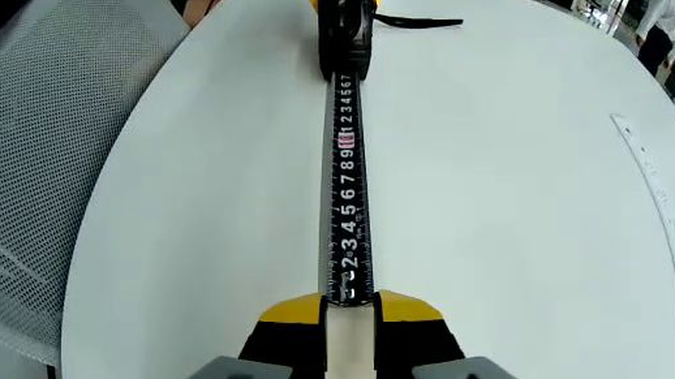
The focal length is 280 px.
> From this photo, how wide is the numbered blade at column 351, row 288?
0.021 m
